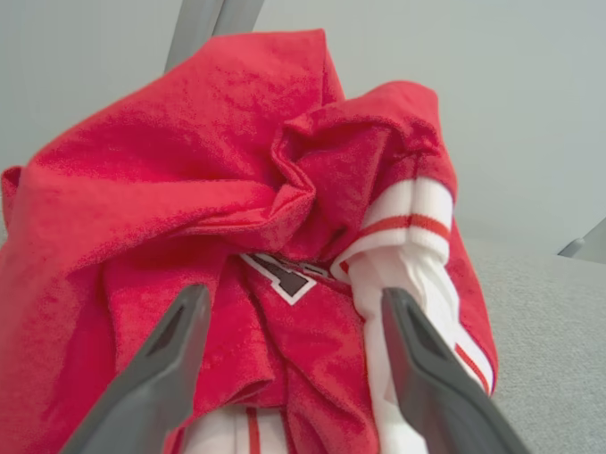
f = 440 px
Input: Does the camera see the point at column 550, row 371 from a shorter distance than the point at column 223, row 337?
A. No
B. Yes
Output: A.
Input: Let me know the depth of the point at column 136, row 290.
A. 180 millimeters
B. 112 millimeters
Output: B.
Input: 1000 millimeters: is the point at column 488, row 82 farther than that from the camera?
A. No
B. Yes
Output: A.
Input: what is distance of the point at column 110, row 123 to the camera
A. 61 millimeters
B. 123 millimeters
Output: B.
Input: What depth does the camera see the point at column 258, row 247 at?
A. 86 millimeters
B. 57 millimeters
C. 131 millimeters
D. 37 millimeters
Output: C.
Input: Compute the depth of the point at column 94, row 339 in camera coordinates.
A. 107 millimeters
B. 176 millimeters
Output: A.
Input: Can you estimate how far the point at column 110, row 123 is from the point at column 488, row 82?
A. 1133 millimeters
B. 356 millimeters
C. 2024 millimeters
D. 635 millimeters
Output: D.
